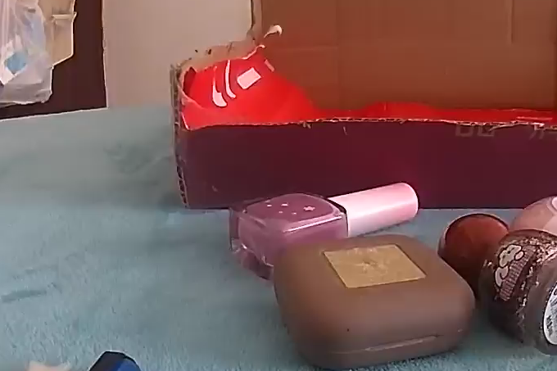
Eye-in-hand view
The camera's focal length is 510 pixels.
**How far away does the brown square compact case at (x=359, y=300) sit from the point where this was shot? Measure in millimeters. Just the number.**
121

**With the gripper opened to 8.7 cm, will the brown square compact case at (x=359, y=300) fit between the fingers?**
yep

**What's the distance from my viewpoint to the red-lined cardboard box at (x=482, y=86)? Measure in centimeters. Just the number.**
45.8

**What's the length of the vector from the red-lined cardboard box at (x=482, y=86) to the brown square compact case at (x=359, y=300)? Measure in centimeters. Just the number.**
38.6

